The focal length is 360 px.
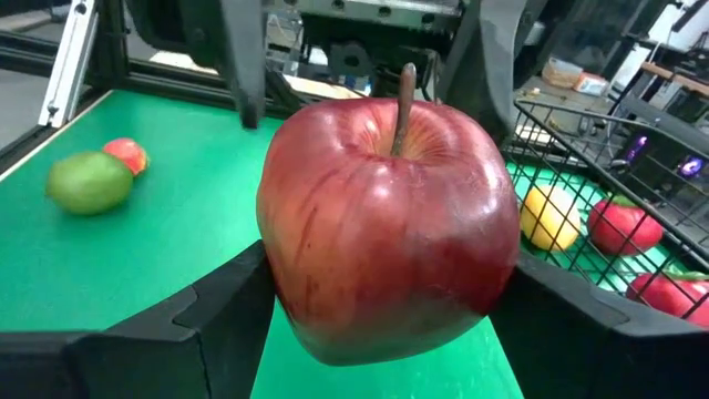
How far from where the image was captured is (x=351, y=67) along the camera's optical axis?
7.21 inches

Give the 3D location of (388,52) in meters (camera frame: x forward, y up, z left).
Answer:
(0.174, 0.070, -0.017)

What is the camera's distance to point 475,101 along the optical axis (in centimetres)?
12.5

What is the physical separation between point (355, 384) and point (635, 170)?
3066 millimetres

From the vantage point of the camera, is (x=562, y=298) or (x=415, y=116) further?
(x=415, y=116)

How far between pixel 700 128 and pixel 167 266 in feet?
12.013

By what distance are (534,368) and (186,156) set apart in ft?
1.255

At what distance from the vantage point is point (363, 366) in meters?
0.240

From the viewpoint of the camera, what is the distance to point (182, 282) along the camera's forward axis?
0.262 metres

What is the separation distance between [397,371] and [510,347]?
0.175 m

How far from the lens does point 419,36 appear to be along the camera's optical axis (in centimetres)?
16.5

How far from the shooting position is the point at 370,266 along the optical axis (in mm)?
72

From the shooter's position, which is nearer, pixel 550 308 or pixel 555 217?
pixel 550 308

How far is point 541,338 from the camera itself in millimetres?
76

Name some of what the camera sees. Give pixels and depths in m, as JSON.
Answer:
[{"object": "apple", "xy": [387, 232], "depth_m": 0.072}]

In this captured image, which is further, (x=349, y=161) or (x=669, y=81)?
(x=669, y=81)

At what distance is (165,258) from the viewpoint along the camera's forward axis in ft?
0.903

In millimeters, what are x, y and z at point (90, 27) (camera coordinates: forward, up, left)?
(385, 183, 283)
